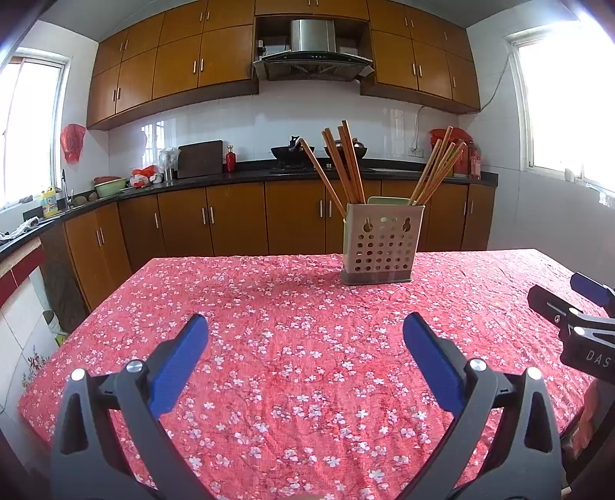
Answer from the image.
Q: How much distance separates the camera from pixel (283, 229) in centimeters? Round it. Reply in plain English.
A: It's roughly 153 cm from the lens.
Q: Quick one: depth of the red floral tablecloth at (291, 346) in centimeters? Round it. Reply in plain English.
A: Maybe 27 cm.
Q: What depth would a depth sensor at the camera report for the beige perforated utensil holder at (380, 245) in centimeters? Round it. Reply in plain English.
A: Close to 38 cm.
Q: Which one is closer up, pixel (198, 230) or pixel (131, 154)? Reply in plain English.
A: The nearer one is pixel (198, 230).
Q: Measured from the camera, is the stove at (290, 165) farther than pixel (291, 368)? (Y/N)
A: Y
Q: Which would the camera see as farther away: pixel (444, 319) or pixel (221, 266)? Reply in plain English.
A: Pixel (221, 266) is more distant.
Q: How much distance separates the camera from pixel (110, 252) in centimeters? Round it. Reply in plain English.
A: It's 125 cm away.
Q: Quick check: how far is the red floral tablecloth at (291, 346) from the beige perforated utensil holder at (380, 245) in centimeters? Round it. Reply in plain English.
A: Roughly 22 cm.
